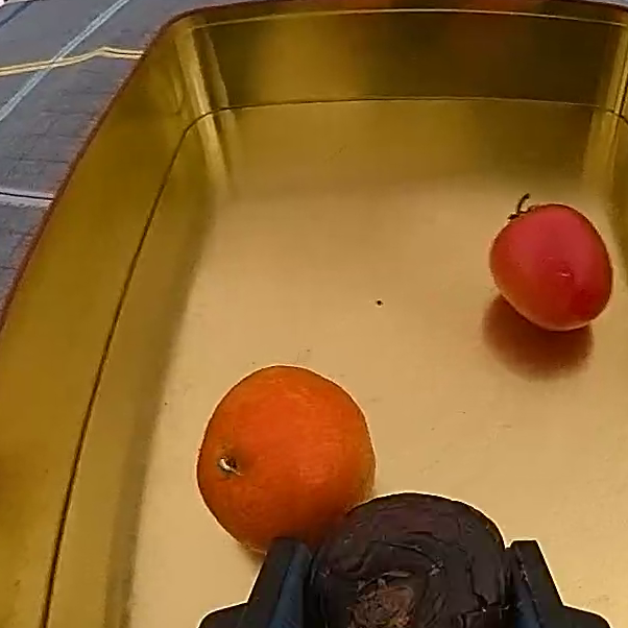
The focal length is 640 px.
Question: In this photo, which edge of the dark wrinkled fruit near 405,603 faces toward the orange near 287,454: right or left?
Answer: left

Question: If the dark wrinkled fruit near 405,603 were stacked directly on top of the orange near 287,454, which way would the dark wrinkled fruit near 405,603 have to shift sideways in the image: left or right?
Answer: left

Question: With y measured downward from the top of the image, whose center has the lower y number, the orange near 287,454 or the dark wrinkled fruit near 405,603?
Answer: the orange

